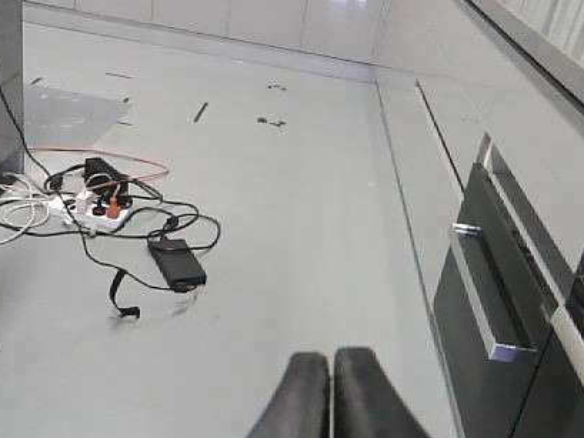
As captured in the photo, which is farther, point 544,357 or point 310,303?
point 310,303

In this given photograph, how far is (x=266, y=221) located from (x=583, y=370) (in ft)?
4.884

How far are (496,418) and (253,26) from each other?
3043mm

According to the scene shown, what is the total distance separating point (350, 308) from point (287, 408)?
1.774 meters

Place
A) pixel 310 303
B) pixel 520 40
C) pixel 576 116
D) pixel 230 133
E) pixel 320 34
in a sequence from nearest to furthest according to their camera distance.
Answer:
pixel 576 116 < pixel 520 40 < pixel 310 303 < pixel 230 133 < pixel 320 34

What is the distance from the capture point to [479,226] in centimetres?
143.0

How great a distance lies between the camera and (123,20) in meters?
3.843

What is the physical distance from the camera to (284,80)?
12.047 feet

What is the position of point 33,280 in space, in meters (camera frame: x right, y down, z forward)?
(-0.630, 0.150, 1.768)

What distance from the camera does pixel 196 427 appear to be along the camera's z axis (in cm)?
140.2

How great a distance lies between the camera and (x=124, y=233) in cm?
202.8

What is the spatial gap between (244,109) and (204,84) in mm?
345

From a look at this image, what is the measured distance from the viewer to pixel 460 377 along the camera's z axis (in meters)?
1.437

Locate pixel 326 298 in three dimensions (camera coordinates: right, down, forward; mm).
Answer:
(91, 213, 1877)

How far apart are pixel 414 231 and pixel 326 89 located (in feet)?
5.538

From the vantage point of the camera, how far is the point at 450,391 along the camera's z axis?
1.512 m

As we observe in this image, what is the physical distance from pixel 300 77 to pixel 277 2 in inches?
16.29

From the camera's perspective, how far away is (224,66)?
3.740 metres

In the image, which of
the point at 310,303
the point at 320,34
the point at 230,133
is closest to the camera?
the point at 310,303

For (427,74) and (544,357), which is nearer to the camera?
(544,357)

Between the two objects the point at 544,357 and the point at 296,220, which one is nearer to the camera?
the point at 544,357

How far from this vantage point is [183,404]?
4.764ft

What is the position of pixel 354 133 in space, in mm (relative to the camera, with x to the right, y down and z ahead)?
(278, -381, 3115)
